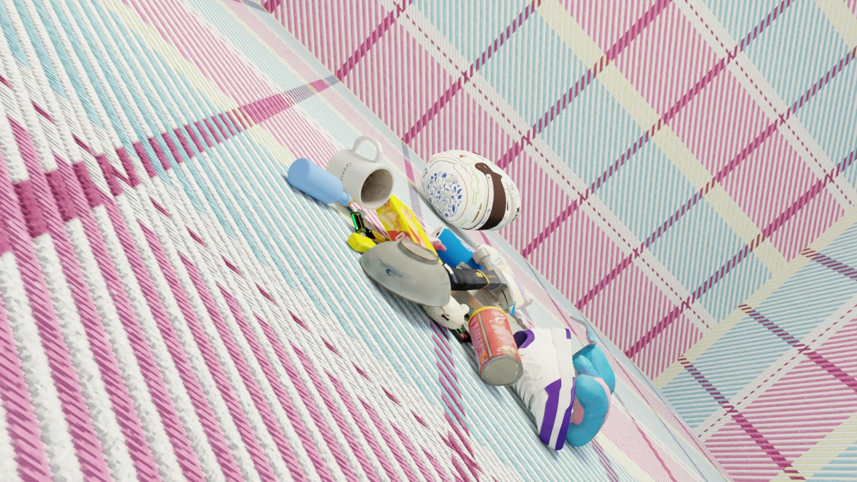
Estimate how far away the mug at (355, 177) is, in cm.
110.5
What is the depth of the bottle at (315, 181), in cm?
99.7
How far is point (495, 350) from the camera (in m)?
0.942
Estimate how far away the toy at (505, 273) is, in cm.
164.5
